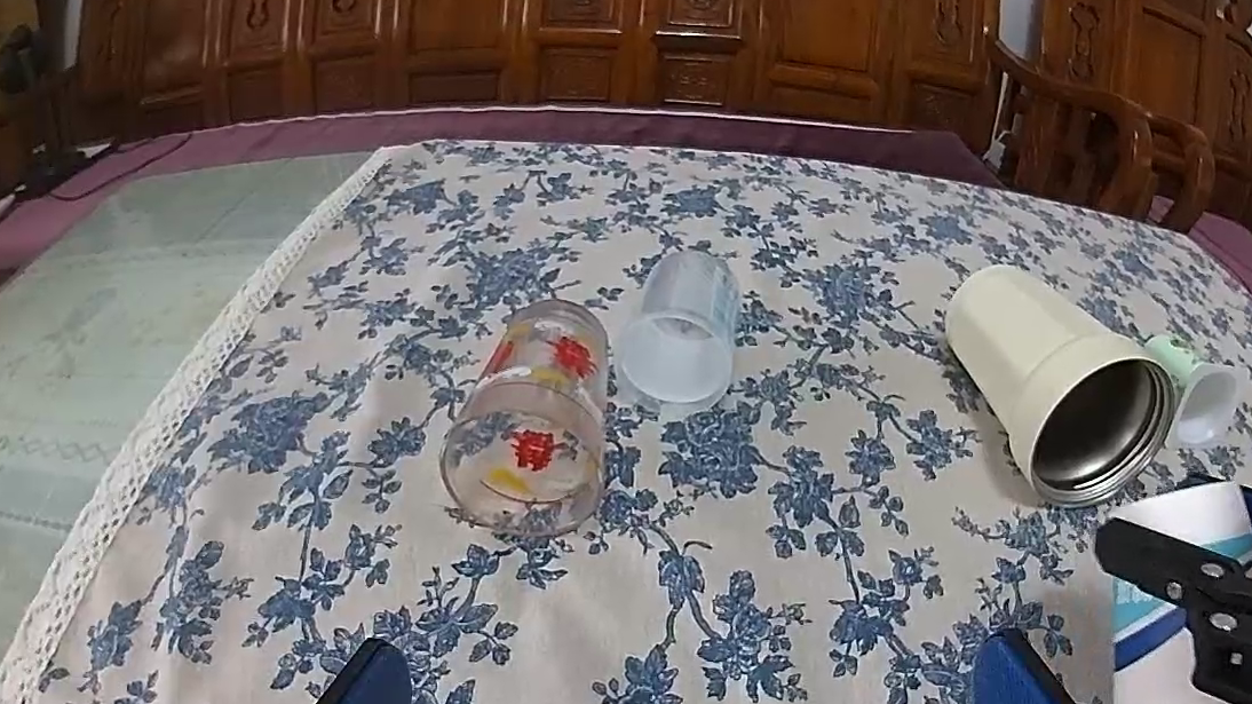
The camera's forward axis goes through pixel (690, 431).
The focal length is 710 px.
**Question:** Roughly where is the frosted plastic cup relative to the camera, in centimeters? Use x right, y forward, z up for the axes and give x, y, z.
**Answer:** [-0.4, 34.6, 5.0]

